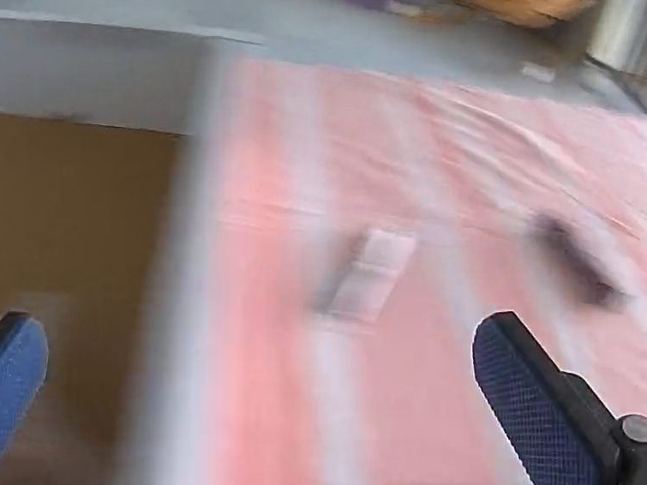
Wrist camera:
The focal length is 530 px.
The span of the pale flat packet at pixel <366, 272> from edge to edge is 3.7 cm.
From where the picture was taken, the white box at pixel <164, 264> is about 32.5 cm away.
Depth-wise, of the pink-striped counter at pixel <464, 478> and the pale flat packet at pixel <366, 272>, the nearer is the pink-striped counter.
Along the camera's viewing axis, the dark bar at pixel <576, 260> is 37.9 cm out.
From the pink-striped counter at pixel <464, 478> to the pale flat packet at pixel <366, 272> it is 15.5 cm.
